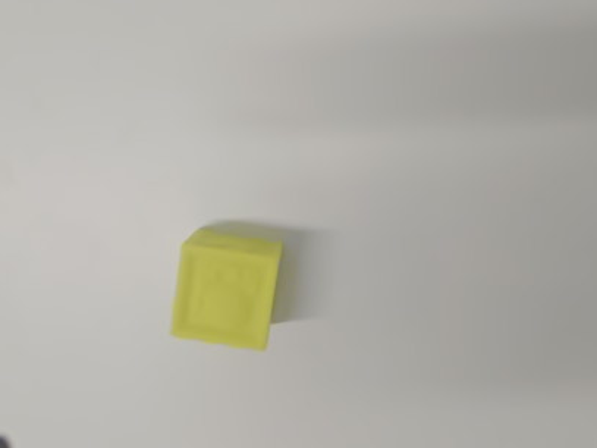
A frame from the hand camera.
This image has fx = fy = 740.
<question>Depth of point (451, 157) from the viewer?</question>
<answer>approx. 0.443 meters</answer>
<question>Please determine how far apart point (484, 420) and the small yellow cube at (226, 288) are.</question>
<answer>approx. 0.189 meters</answer>
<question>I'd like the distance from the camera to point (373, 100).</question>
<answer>approx. 0.440 meters</answer>
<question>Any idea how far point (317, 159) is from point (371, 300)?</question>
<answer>approx. 0.093 meters</answer>
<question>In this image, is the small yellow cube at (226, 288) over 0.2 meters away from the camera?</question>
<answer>yes</answer>
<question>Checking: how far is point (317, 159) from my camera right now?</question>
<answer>approx. 0.447 meters</answer>
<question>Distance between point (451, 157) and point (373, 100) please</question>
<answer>approx. 0.057 meters</answer>
